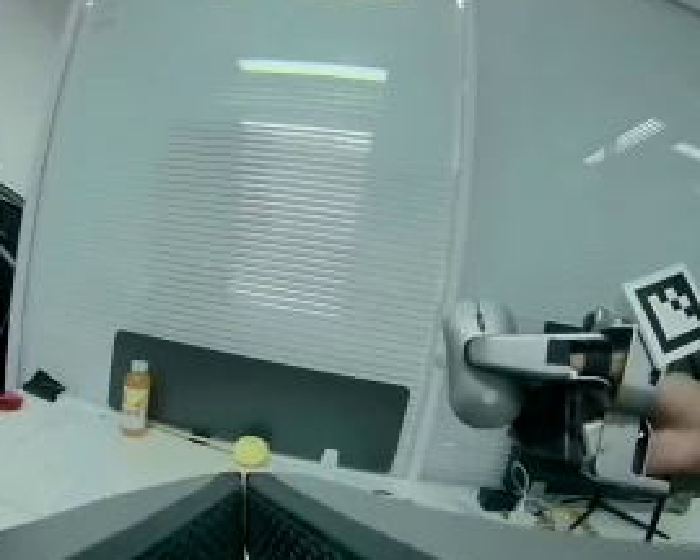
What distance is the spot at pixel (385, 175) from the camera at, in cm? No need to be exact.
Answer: It's roughly 97 cm from the lens.
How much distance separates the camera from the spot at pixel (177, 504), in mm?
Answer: It's 80 mm away.
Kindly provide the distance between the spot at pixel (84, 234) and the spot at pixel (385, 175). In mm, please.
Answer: Somewhere around 846 mm.
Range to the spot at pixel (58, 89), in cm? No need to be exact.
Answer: I'd estimate 94 cm.
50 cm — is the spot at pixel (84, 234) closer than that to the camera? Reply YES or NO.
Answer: NO
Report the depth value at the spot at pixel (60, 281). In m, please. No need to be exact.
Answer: 0.93 m or so.
